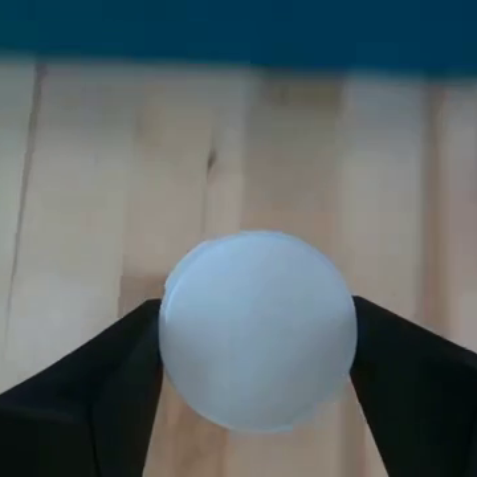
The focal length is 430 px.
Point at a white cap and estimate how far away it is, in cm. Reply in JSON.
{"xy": [259, 331], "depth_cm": 9.5}
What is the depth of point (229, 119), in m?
0.18
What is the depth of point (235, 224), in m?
0.18
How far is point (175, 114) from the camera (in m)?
0.18
